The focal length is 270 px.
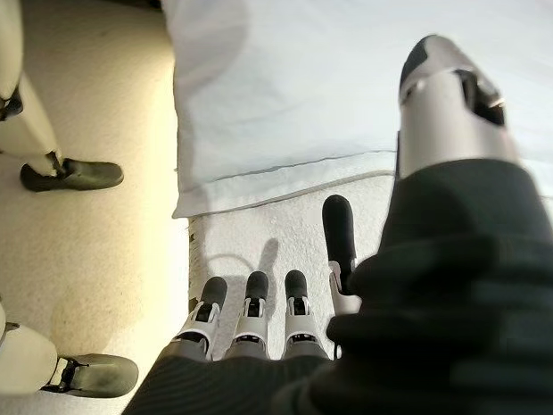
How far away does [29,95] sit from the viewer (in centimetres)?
42.5

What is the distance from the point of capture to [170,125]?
70.3 centimetres

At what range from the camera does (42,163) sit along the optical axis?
53.4cm

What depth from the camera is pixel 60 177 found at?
1.922 feet

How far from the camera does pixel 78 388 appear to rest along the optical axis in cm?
44.3

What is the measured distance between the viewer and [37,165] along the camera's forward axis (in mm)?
539

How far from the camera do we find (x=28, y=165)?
22.89 inches

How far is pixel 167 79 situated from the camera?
2.465 feet

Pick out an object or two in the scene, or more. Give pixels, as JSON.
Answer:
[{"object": "bare textured cover", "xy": [261, 236]}]
